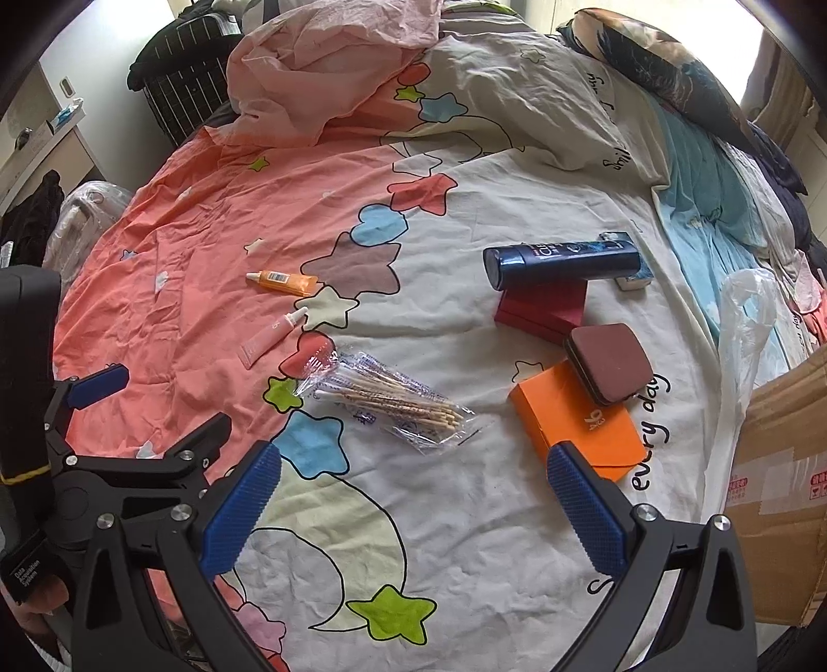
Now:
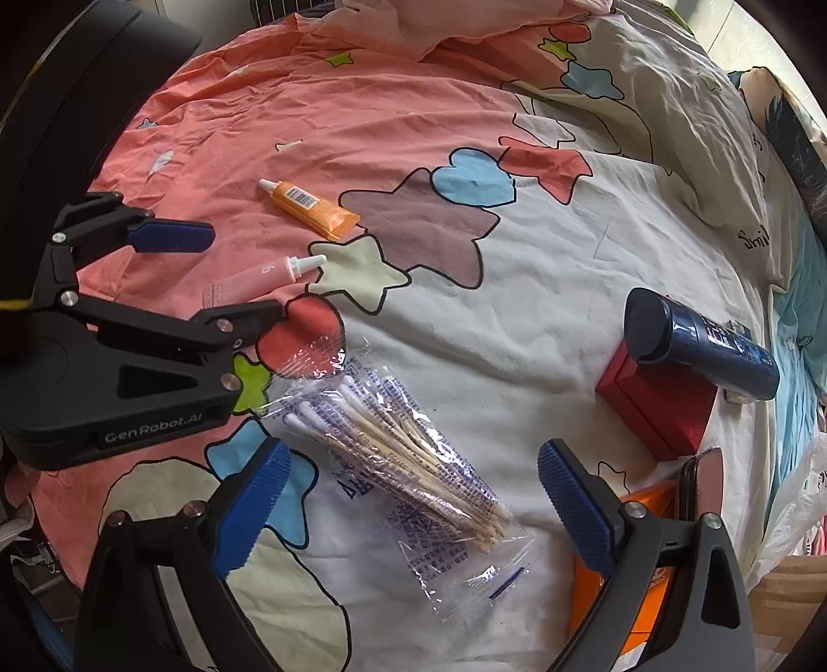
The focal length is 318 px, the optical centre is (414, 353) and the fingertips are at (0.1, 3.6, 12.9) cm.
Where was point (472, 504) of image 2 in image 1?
[432, 403]
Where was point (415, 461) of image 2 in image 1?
[391, 390]
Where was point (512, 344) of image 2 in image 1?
[428, 313]
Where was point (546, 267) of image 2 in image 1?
[437, 262]
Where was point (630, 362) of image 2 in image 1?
[503, 294]
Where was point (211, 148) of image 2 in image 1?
[197, 261]
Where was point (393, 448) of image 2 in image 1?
[377, 388]
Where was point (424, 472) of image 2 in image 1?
[397, 394]
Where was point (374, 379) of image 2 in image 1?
[356, 358]
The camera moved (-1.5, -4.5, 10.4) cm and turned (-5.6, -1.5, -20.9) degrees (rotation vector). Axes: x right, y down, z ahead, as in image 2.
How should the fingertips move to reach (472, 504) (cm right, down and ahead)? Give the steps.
Same point in image 1: (432, 403)
Lens distortion: too large to triangulate
Depth ≈ 12.1 cm
Right of the camera ≈ 2.4 cm
Down from the camera ≈ 6.3 cm
From the fingertips = (right, down, depth) - fingertips = (2.4, 6.3, 12.1) - (0.1, 3.6, 12.9) = (2.3, 2.7, -0.8) cm
Between the fingers? no
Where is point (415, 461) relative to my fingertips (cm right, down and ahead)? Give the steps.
Same point in image 1: (391, 390)
Lens distortion: small
With the camera's turn undone = (391, 390) rotated by (5.6, 1.5, 20.9) degrees = (393, 350)
Disparity in y = 350 - 461 = -111 px
Pixels from centre = 350 - 353 = -3 px
Depth = (focal length * move down - pixels from centre * move ahead) / disparity = (318 * (-4.5) - (-3) * 10.4) / (-111) = (-1431 - (-31.2)) / (-111) = -1399.8 / (-111) = 12.6 cm
Right of the camera ≈ 0.1 cm
Down from the camera ≈ 4.5 cm
From the fingertips = (right, down, depth) - fingertips = (0.1, 4.5, 12.6) - (0.1, 3.6, 12.9) = (0.0, 0.9, -0.3) cm
Between the fingers? yes
